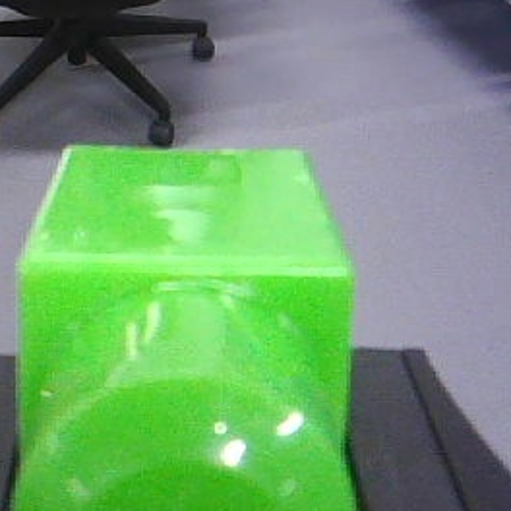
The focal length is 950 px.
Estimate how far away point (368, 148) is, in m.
2.026
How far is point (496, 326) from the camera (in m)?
1.620
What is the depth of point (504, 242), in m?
1.792
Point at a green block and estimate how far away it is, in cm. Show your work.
Pixel: (184, 246)
Edges: (18, 397), (349, 397)
Apparent size = 349 − 18 = 331 px
Real size ≈ 3.3 cm
Depth = focal length × real size ÷ apparent size = 950 × 3.3 ÷ 331 = 9.5 cm
